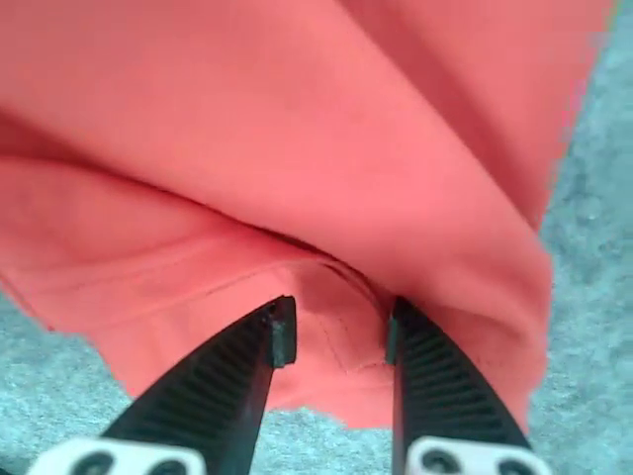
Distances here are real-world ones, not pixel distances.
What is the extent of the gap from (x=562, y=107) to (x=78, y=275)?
0.146 m

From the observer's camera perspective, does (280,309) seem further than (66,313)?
No

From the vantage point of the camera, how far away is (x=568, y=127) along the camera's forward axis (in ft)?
0.368

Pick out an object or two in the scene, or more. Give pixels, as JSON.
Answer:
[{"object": "red shirt", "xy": [297, 148]}]

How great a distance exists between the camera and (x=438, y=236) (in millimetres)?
122

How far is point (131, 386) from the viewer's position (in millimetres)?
172

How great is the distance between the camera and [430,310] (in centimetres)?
13.6

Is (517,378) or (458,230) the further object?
(517,378)

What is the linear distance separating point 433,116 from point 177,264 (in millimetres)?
87

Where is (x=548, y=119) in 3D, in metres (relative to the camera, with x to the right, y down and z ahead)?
(0.054, -0.029, 0.109)

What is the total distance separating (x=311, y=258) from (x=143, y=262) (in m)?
0.052

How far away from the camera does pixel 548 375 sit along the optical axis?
16.1 centimetres

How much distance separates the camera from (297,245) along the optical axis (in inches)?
5.31

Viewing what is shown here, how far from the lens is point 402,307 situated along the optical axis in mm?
129

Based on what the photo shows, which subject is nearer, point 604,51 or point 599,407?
point 604,51

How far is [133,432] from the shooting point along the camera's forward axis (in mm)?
79

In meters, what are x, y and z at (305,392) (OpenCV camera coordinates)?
(-0.008, 0.055, 0.160)

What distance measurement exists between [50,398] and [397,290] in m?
0.155
